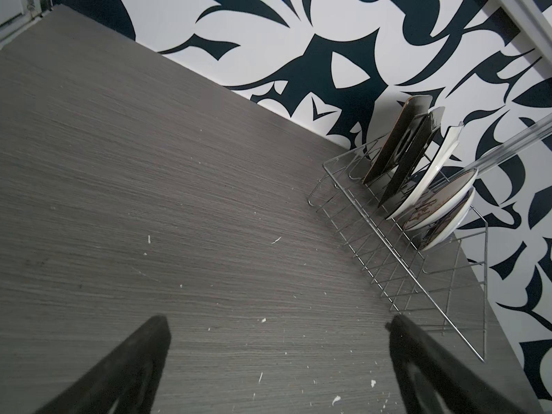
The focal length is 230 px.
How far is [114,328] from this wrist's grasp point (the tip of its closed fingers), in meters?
0.222

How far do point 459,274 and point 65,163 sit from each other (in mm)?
869

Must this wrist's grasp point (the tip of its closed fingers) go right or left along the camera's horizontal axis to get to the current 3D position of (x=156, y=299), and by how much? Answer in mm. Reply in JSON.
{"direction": "left", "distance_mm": 134}

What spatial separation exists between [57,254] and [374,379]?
43.6 cm

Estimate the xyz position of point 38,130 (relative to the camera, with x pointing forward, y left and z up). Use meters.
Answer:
(0.280, 0.292, 0.088)

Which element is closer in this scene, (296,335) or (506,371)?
(296,335)

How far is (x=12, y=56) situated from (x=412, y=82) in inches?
29.95

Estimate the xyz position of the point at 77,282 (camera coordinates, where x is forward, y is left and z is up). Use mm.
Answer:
(237, 201, -71)

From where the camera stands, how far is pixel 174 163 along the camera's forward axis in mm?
355

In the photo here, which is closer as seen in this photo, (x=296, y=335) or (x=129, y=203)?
(x=129, y=203)

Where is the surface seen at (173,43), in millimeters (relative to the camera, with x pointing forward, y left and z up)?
(483, 219, 328)

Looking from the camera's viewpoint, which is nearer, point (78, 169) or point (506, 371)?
point (78, 169)

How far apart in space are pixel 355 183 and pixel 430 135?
19.2 cm

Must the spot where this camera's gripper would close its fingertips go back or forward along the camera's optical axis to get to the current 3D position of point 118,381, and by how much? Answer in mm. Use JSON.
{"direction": "back", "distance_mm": 26}

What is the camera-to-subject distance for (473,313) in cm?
58.4

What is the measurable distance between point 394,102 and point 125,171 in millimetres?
642

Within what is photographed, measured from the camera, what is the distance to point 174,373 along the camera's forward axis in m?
0.242

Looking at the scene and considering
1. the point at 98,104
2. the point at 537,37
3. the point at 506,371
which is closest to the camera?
the point at 98,104

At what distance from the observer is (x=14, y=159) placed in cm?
25.5

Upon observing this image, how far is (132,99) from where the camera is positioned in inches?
14.67

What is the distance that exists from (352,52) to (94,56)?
1.662 feet

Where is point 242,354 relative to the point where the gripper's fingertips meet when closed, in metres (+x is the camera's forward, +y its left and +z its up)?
(0.187, 0.039, -0.117)

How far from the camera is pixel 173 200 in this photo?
1.070 feet

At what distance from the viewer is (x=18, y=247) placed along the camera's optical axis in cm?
22.7

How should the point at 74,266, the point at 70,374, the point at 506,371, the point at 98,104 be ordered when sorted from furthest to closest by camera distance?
the point at 506,371, the point at 98,104, the point at 74,266, the point at 70,374

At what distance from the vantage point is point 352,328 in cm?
38.0

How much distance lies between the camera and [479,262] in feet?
2.321
